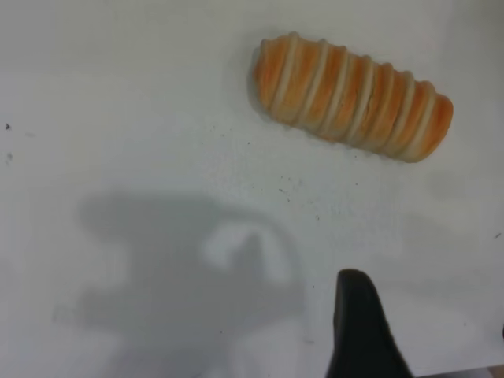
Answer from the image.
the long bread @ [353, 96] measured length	13 cm
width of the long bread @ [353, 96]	6 cm
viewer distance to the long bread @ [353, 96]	30 cm
